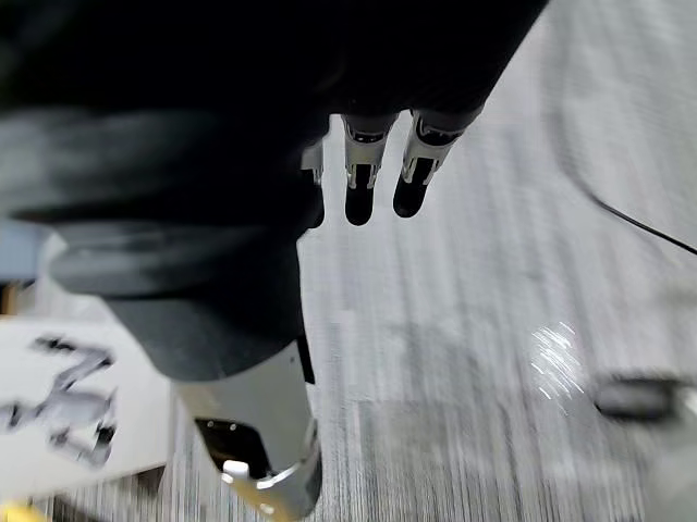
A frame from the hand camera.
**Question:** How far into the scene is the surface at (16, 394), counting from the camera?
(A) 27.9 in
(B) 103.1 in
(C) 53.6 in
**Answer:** (A)

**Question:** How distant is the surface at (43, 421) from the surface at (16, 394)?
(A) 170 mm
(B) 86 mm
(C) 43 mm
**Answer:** (B)

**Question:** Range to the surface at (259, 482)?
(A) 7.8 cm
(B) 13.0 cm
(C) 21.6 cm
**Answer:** (A)

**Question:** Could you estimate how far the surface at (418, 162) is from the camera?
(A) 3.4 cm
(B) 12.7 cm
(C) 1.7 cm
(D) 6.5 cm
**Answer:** (B)

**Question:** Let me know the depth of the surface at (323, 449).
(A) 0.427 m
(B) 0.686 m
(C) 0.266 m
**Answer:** (B)

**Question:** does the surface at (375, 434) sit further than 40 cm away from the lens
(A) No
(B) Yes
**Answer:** (B)

